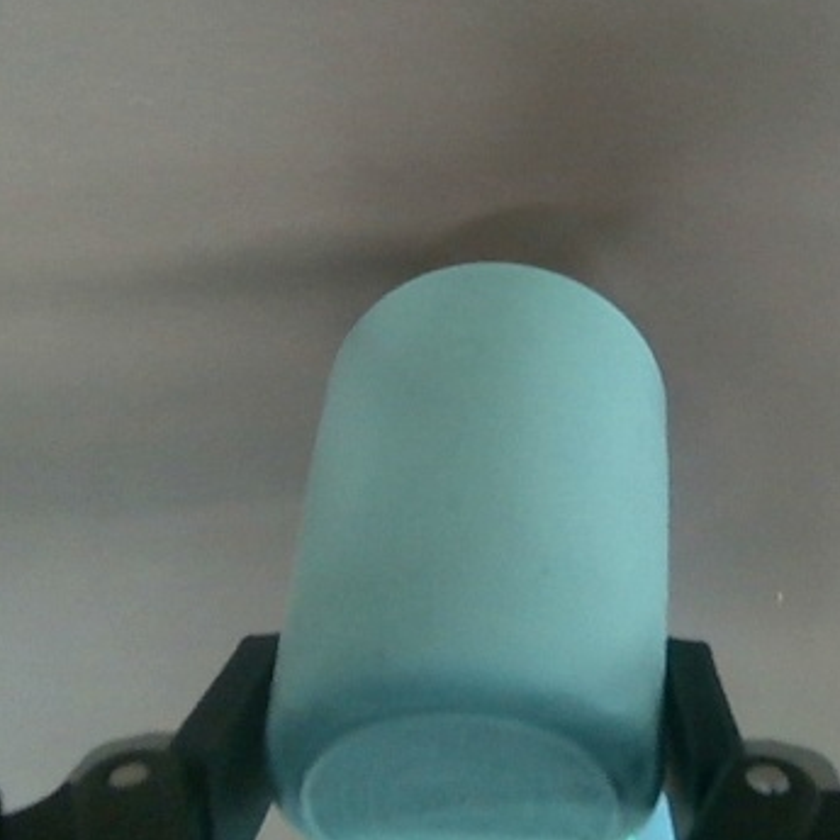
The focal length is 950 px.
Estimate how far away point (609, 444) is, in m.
0.153
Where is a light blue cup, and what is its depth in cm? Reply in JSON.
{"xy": [471, 678], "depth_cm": 11.7}
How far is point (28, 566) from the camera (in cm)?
28.1
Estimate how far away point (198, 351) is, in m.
0.236
